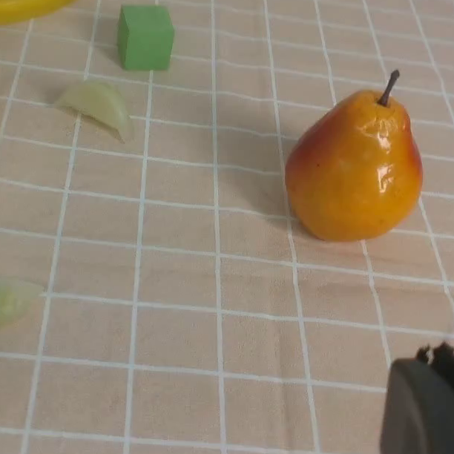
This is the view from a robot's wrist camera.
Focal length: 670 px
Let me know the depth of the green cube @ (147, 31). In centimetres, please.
48.7 centimetres
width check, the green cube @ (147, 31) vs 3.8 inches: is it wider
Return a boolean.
False
